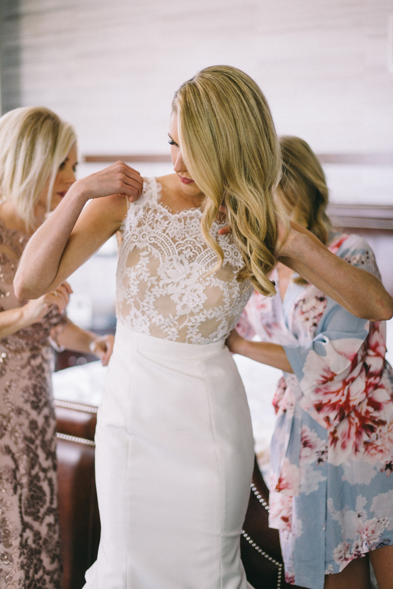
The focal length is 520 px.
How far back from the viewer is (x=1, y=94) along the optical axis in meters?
4.16

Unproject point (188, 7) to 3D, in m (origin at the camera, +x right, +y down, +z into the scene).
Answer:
(-0.05, -1.82, 3.28)

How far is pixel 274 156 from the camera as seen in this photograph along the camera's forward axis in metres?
1.13

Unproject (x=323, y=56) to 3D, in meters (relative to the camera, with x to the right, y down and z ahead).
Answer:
(0.70, -1.31, 2.86)

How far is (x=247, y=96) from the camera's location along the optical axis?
3.51 ft

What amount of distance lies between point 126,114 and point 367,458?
293cm

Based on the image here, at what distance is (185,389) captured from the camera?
1.21 m

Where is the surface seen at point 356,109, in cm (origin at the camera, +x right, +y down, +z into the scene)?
(87, -101, 282)

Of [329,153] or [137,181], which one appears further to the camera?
[329,153]

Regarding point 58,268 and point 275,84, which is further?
point 275,84

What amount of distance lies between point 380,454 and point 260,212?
0.89 metres

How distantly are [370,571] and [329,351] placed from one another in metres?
0.83

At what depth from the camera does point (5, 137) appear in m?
1.60

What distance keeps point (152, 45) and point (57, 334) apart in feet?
8.08

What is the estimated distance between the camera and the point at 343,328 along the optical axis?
1.55 m

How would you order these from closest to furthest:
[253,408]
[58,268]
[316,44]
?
1. [58,268]
2. [253,408]
3. [316,44]

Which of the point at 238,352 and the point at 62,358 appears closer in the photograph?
the point at 238,352

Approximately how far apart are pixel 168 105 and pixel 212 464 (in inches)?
113

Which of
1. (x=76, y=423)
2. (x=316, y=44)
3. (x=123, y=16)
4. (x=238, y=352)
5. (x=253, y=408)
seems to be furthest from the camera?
(x=123, y=16)

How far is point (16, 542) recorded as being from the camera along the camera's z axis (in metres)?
1.53

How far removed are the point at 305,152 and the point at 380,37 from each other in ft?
4.89

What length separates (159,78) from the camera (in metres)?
3.50

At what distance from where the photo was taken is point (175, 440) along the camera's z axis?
1.20 m
